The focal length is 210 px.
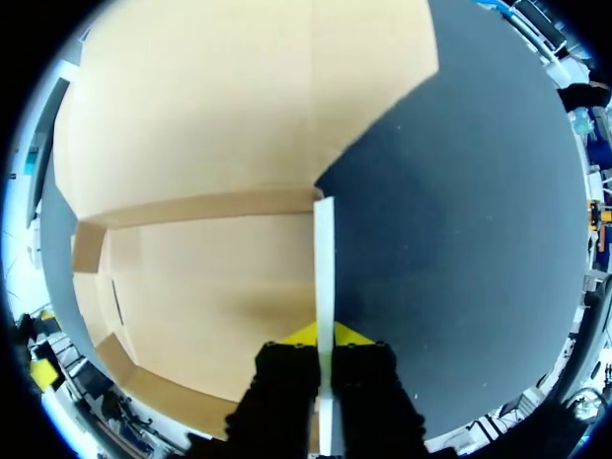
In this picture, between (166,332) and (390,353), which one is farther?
(166,332)

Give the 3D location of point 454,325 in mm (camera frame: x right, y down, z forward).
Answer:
(96, 62, 99)

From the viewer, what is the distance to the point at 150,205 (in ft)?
0.36

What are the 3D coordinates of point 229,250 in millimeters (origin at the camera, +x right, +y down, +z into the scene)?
(-41, 11, 106)

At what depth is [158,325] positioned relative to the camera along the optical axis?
0.12 meters

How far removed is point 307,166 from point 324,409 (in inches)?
4.85

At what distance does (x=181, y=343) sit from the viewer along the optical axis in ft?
0.37

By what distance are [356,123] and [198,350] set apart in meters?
0.18

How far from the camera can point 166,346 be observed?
116mm

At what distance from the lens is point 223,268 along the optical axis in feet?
0.35

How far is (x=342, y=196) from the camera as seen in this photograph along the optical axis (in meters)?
0.10

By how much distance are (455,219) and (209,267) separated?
0.482ft

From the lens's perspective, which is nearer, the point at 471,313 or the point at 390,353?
the point at 390,353

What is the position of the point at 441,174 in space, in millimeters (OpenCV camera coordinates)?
(78, -34, 99)

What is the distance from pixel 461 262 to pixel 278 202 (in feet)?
0.37

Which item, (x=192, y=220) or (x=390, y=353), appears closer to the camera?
(x=390, y=353)

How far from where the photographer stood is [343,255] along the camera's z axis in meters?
0.10

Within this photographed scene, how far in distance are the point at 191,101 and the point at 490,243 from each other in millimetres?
227

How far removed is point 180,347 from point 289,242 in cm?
11.8

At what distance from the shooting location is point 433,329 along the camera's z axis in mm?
100

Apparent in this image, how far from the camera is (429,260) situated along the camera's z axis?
0.329 feet
